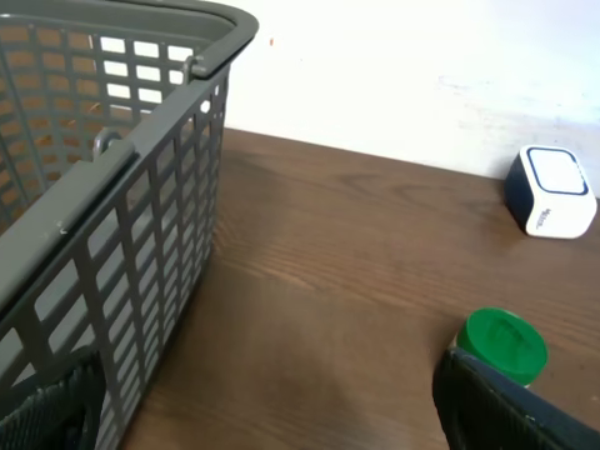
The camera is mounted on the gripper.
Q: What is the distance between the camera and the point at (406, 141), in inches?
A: 28.4in.
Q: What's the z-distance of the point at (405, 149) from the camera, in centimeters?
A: 73.0cm.
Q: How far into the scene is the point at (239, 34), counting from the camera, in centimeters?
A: 29.7cm.
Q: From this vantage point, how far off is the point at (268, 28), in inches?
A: 25.9in.
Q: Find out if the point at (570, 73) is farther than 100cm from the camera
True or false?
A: False.
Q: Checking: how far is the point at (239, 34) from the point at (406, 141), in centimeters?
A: 48.2cm.
